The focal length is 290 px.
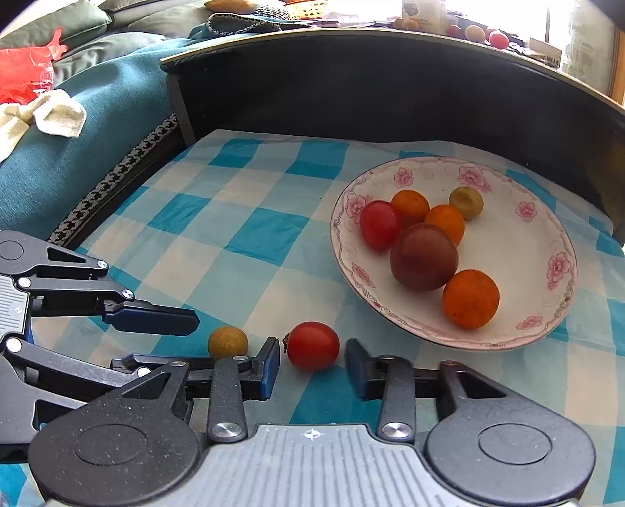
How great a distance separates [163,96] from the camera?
0.337 meters

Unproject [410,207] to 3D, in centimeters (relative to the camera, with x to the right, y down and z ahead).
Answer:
(7.1, -5.0, 19.7)

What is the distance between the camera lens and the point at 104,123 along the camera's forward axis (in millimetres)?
269

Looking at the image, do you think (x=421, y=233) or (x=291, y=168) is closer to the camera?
(x=421, y=233)

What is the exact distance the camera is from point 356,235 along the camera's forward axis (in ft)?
0.657

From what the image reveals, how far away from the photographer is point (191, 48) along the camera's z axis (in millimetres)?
358

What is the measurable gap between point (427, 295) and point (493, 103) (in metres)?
0.197

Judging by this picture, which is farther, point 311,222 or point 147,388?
point 311,222

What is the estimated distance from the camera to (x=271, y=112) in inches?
12.47

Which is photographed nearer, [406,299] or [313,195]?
[406,299]

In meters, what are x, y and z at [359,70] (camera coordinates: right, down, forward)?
(0.046, -0.202, 0.230)

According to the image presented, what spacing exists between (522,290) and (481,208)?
0.245 feet

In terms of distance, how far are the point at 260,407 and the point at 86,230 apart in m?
0.348

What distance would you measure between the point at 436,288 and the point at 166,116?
1.433ft

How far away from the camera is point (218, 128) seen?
37.2 centimetres

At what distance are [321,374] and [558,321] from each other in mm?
144

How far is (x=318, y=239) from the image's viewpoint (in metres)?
0.230

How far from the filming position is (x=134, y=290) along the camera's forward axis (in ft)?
0.715

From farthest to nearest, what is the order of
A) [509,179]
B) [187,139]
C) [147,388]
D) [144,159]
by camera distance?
[187,139] > [144,159] > [509,179] > [147,388]

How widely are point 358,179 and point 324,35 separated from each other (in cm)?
15.6

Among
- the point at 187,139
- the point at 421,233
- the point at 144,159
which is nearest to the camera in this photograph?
the point at 421,233

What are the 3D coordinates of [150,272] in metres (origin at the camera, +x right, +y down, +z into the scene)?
(-0.144, -0.003, 0.229)

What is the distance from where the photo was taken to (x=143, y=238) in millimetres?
258
